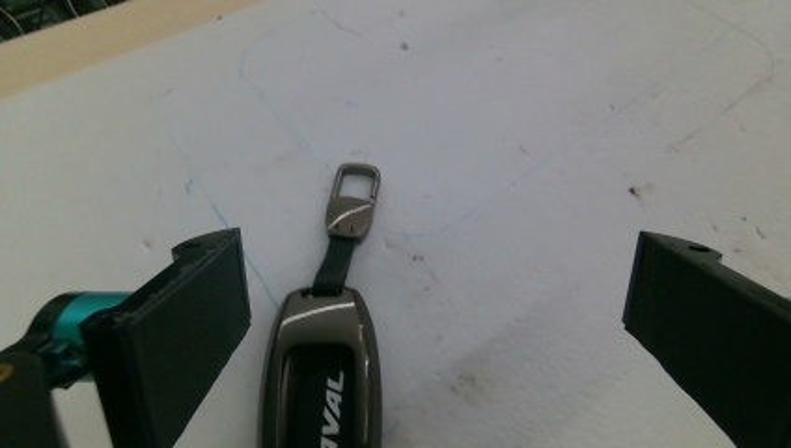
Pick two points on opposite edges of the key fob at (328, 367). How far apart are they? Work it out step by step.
Real size ≈ 3.8 cm
Opposite edges: (267, 367), (379, 367)
Size in the image = 379 - 267 = 112 px
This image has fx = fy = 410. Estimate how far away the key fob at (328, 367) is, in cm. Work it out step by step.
Distance from the camera = focal length × real size / size in the image = 410 × 3.8 / 112 = 13.9 cm
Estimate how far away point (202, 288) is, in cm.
7.5
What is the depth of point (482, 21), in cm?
27.1
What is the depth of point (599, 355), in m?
0.156
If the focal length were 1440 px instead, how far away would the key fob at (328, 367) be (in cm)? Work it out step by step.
Distance from the camera = focal length × real size / size in the image = 1440 × 3.8 / 112 = 48.9 cm
